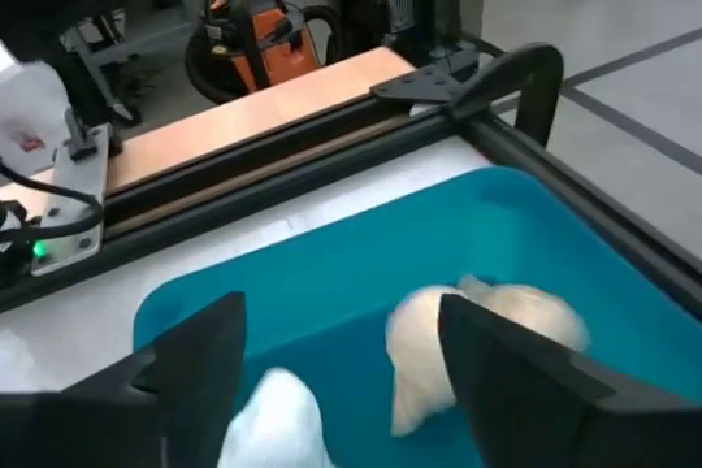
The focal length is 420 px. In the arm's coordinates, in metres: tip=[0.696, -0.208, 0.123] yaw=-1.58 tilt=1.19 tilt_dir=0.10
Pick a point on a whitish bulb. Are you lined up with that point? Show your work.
Whitish bulb: pixel (274, 429)
Spot straight below the gripper: (395, 453)
Offset right in the image ≈ -0.041 m
Offset up in the image ≈ -0.002 m
Image right, in the arm's axes = (cos(yaw), sin(yaw)) = (cos(-1.58), sin(-1.58)) = (-0.009, -1.000)
Image up, in the arm's axes = (-sin(yaw), cos(yaw)) = (1.000, -0.009)
Move = offset right * image right + offset up * image up = -0.041 * (-0.009, -1.000) + (-0.002) * (1.000, -0.009) = (-0.002, 0.041) m
Target = tip + move = (0.696, -0.208) + (-0.002, 0.041) = (0.694, -0.167) m
Distance to move = sqrt((-0.002)^2 + 0.041^2) = 0.041 m
Lined up (within 0.02 m)? 0.041 >= 0.02, so no
